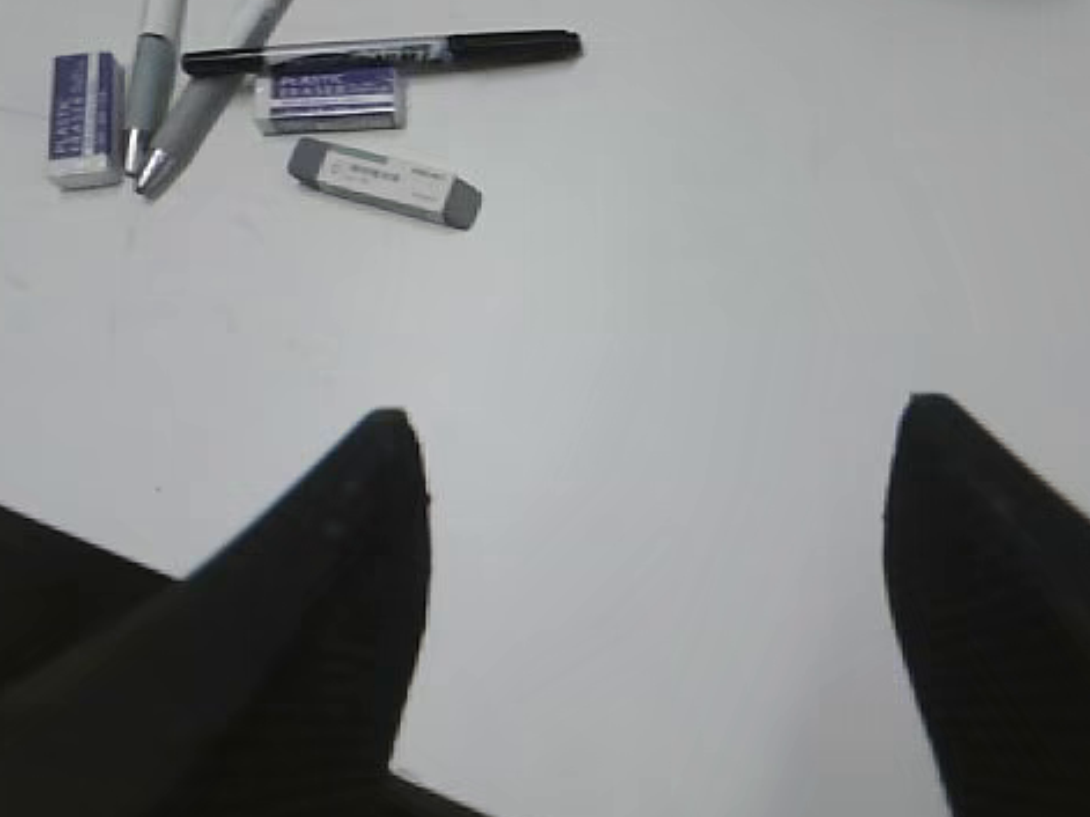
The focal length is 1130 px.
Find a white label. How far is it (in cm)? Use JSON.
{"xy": [385, 179], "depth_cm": 38.7}
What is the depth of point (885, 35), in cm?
43.4
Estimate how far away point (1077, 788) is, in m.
0.07
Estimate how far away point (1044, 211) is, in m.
0.40
